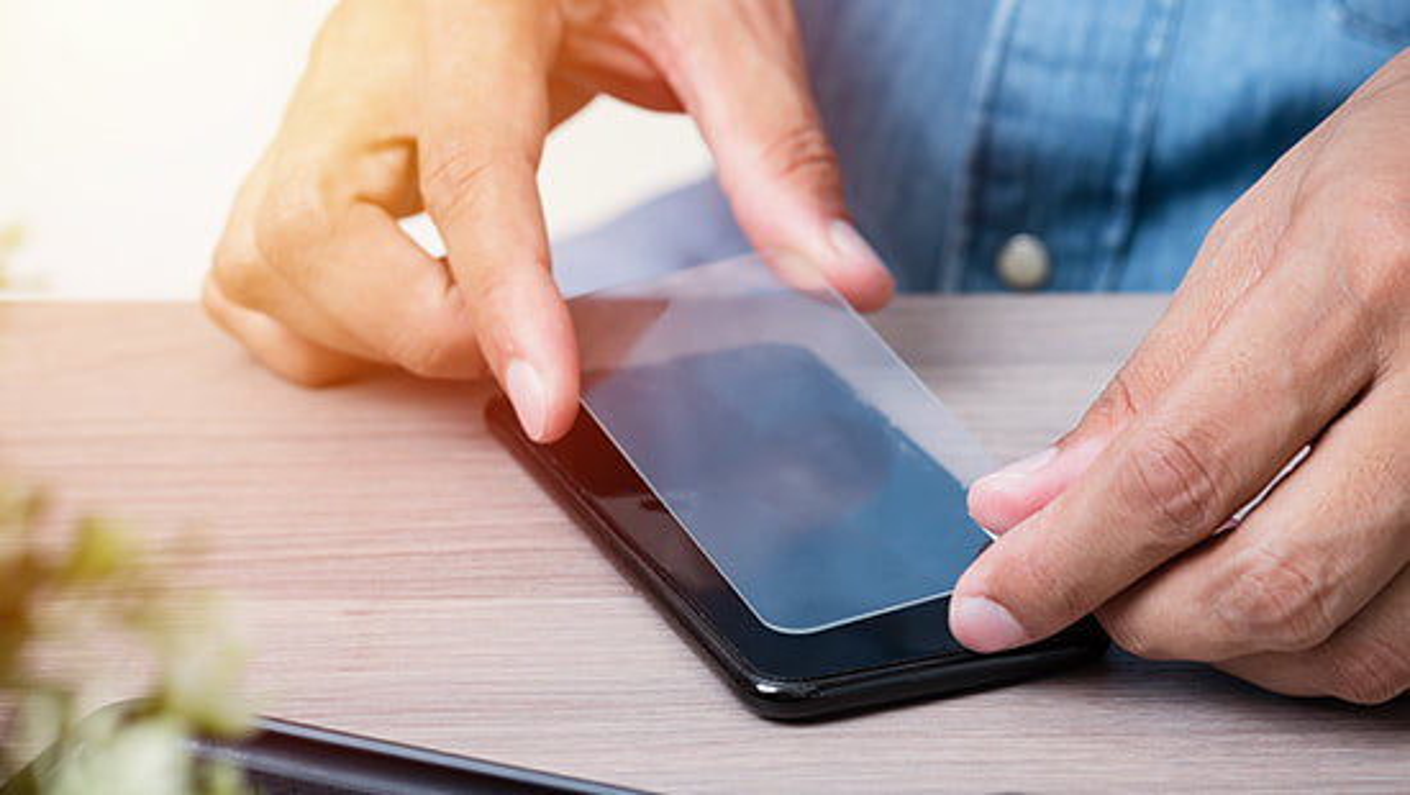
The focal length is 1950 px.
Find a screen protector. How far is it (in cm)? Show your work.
Pixel: (785, 442)
Edges: (590, 293), (949, 585)
Size in the image = sqrt((949 - 590)^2 + (585 - 293)^2) = 463 px
Real size: about 9.8 cm
Distance = focal length * real size / size in the image = 1950 * 9.8 / 463 = 41.3 cm
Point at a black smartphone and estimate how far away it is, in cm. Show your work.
Pixel: (790, 450)
Edges: (493, 398), (990, 686)
Size in the image = sqrt((990 - 493)^2 + (686 - 398)^2) = 574 px
Real size: about 11.2 cm
Distance = focal length * real size / size in the image = 1950 * 11.2 / 574 = 38.0 cm
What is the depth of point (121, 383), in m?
0.480
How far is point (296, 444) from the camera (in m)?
0.451
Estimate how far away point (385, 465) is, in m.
0.441
